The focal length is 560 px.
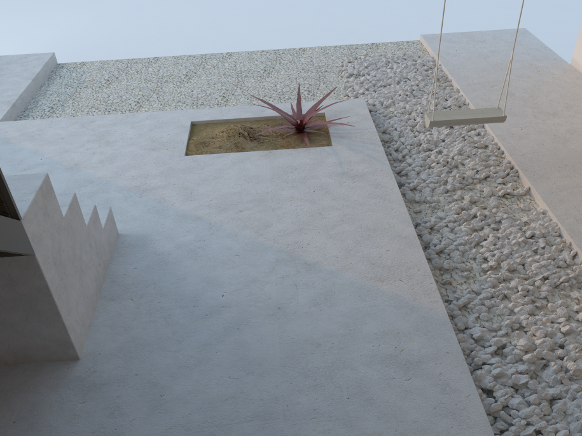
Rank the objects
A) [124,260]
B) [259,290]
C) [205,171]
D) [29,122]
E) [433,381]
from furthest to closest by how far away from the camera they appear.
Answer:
1. [29,122]
2. [205,171]
3. [124,260]
4. [259,290]
5. [433,381]

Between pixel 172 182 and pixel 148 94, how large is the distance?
1.82 m

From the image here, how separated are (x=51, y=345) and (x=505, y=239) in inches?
93.4

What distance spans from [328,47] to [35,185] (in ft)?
14.0

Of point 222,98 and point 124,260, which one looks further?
point 222,98

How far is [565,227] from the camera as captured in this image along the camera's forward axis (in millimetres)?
3130

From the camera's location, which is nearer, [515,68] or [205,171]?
[205,171]

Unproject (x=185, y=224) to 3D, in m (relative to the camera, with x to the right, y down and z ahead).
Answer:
(-0.60, 0.04, 3.21)

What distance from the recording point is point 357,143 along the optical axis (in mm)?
3931

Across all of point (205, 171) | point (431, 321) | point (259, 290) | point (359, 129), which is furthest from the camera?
point (359, 129)

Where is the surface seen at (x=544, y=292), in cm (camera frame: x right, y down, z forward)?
(124, 36, 274)

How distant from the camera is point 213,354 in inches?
93.9

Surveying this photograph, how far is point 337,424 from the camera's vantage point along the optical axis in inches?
81.2

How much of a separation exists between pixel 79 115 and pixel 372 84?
2.50m

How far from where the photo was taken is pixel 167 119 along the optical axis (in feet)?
14.4

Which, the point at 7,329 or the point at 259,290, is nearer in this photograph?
the point at 7,329

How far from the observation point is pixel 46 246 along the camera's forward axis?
7.12 feet

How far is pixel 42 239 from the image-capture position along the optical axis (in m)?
2.14

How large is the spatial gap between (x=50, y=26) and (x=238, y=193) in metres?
7.45

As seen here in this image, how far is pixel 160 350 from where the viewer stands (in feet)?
7.92

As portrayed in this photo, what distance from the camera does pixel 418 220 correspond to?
3334mm

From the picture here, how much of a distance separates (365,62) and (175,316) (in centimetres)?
364

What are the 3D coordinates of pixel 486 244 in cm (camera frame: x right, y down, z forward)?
(107, 15, 308)
